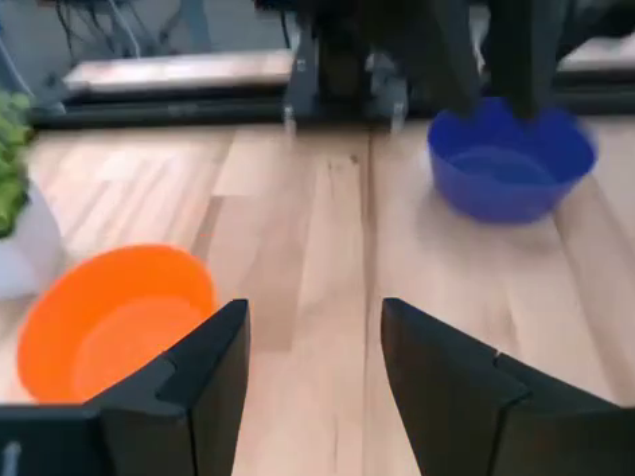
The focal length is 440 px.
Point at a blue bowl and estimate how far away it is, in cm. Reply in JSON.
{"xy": [510, 163], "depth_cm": 37.8}
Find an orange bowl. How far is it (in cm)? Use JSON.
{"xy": [124, 307], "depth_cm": 31.0}
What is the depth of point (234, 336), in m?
0.084
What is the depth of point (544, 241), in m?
0.323
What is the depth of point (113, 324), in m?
0.304
